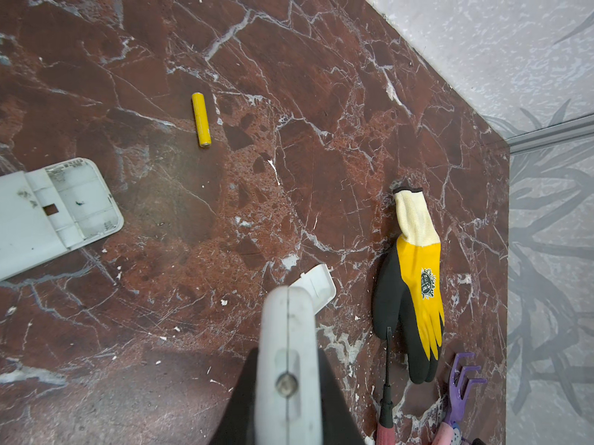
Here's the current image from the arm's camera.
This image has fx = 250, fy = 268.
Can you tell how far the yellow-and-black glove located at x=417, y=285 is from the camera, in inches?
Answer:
13.1 in
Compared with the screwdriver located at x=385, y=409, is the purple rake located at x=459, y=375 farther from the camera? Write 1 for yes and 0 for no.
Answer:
1
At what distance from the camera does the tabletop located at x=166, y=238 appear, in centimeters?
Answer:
20.7 cm
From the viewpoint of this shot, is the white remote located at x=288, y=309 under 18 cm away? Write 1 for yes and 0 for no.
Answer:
1
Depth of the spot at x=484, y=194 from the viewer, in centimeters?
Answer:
53.3 cm
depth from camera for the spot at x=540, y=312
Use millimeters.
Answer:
553 mm
